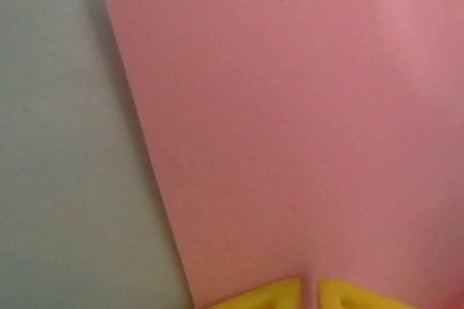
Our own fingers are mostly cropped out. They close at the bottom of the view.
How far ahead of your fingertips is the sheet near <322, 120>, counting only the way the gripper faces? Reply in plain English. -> The along-axis distance from the fingertips to the sheet near <322, 120> works out to 12 mm.
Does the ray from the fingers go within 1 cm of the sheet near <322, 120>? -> No.
